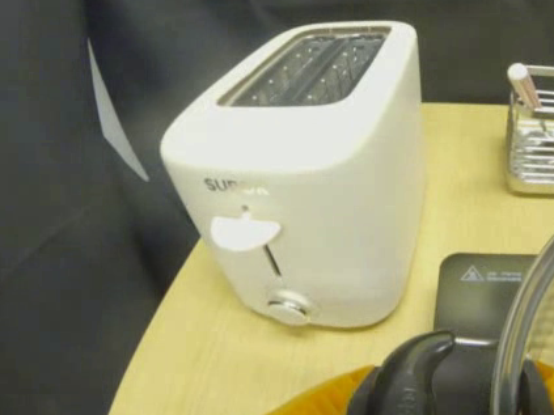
**Find the distance between point (414, 384) and the camera. Answer in cm. Roughly is fine.**
11

**Can you tell how far the black induction cooktop at (473, 291) is from the camera (cm)? Roughly is fine.**
23

**Tell me which of the white toaster at (300, 180) and point (228, 386) sits nearer to the lens.**
white toaster at (300, 180)

**Check which of point (409, 371) and point (267, 359) is farther from the camera.**
point (267, 359)

**distance camera point (519, 312)
Answer in cm. Roughly is fine.**
13

